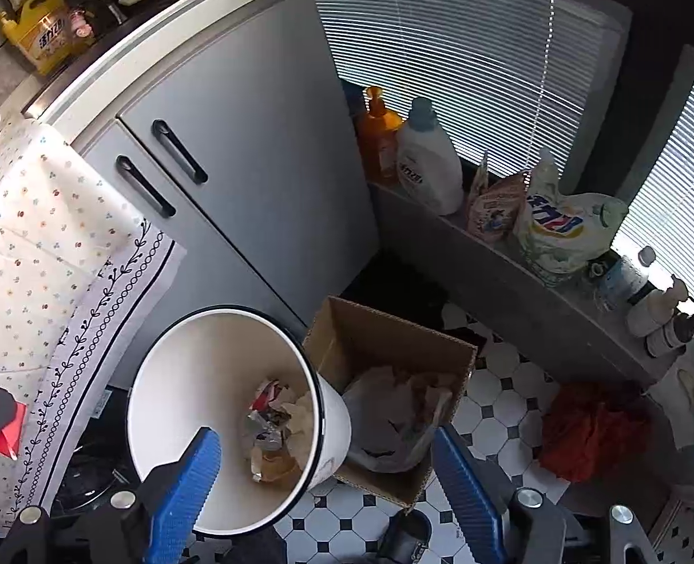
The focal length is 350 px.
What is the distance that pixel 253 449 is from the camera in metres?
0.476

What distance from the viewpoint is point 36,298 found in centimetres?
29.4

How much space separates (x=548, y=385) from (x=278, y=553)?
0.877 meters

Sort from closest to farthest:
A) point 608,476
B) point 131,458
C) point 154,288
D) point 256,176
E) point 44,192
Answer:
1. point 44,192
2. point 131,458
3. point 154,288
4. point 256,176
5. point 608,476

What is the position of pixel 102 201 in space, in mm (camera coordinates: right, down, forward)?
(-262, -99, 312)

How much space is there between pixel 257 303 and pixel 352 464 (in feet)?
1.335

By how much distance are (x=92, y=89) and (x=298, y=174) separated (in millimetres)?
398

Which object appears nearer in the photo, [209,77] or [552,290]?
[209,77]

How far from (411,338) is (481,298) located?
0.344 m

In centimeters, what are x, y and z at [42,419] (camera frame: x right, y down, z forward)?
(-45.6, 18.6, 34.6)

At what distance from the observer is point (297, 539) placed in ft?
2.648

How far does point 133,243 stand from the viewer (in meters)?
0.394

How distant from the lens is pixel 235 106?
0.429m

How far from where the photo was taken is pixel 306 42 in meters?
0.447

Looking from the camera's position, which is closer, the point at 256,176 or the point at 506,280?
the point at 256,176

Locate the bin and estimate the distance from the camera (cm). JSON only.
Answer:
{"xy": [187, 379], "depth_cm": 41.4}

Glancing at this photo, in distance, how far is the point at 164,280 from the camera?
0.465 metres

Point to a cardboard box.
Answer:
(382, 356)

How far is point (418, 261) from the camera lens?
978 mm

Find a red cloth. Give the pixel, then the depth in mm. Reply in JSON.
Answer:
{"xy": [588, 430], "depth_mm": 606}
